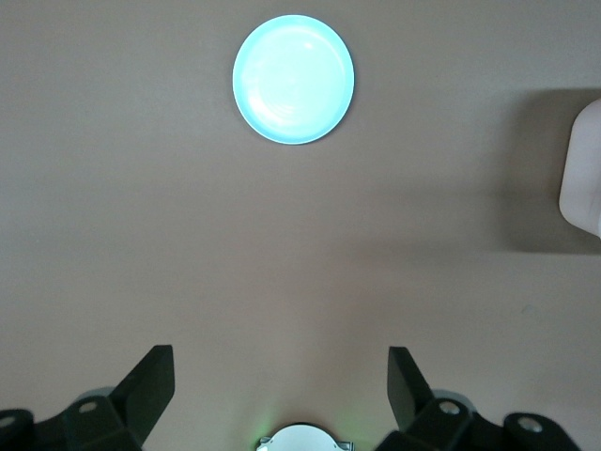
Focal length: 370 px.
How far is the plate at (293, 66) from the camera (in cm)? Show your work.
True size ~ 18.4 cm
Opposite edges: (233, 79), (353, 79)
Size in pixels = 353 - 233 = 120 px
Distance from the camera = focal length * true size / size in pixels = 370 * 18.4 / 120 = 56.7 cm
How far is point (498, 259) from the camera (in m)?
0.613
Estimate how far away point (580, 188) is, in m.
0.514
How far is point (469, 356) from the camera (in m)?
0.659
